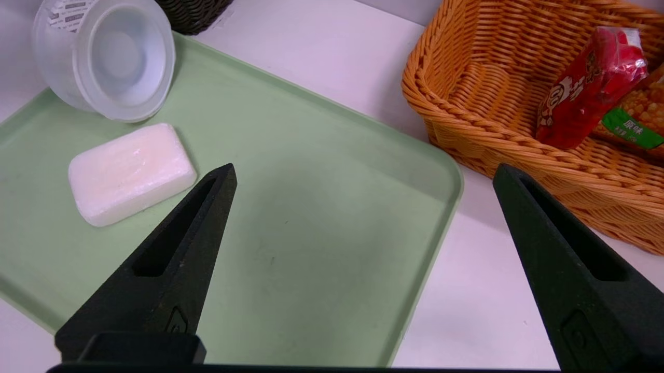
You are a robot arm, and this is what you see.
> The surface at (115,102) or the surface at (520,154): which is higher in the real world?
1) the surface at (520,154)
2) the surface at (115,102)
1) the surface at (520,154)
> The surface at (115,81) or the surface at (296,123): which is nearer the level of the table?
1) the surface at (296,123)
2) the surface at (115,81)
1) the surface at (296,123)
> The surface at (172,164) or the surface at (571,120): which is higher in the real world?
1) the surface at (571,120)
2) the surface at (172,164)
1) the surface at (571,120)
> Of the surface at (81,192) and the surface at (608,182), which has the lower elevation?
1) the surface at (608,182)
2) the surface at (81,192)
2) the surface at (81,192)
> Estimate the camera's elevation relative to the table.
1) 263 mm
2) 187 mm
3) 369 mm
1) 263 mm
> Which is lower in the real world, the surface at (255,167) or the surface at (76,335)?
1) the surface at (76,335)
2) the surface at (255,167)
2) the surface at (255,167)
